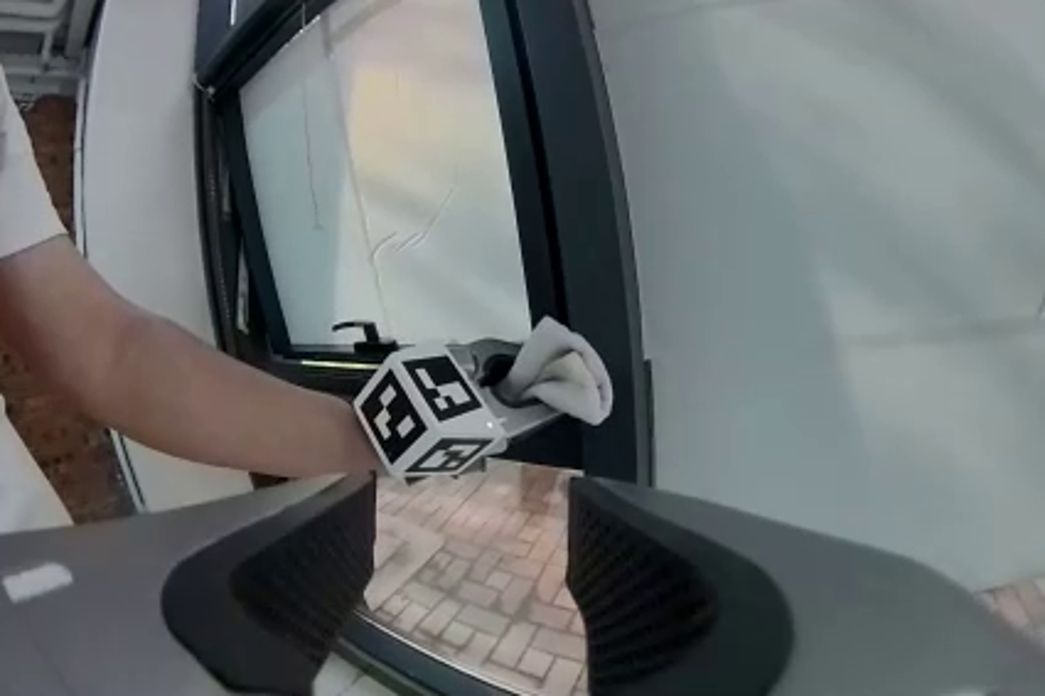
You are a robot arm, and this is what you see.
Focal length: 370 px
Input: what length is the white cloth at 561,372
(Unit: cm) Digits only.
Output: 9.7
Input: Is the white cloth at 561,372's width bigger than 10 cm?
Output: No
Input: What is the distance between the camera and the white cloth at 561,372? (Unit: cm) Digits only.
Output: 32.3
